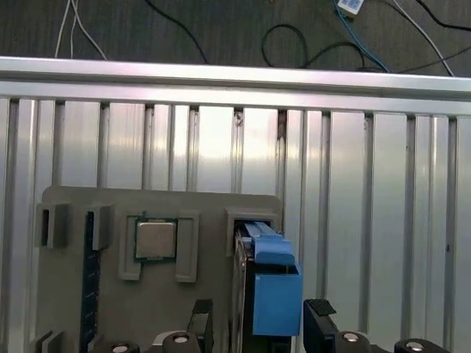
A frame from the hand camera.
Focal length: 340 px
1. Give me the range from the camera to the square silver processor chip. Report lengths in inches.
11.2
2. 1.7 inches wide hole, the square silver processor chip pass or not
Yes.
